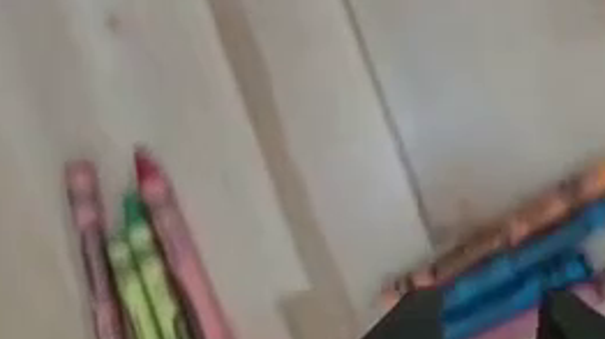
how much further back is pixel <19, 68> compared to pixel <349, 114>
[centimetres]
3.9

What's the camera's distance to pixel <206, 312>? [centimetres]
26.3

Tell me the distance between the camera and pixel <199, 123>. [centimetres]
26.5

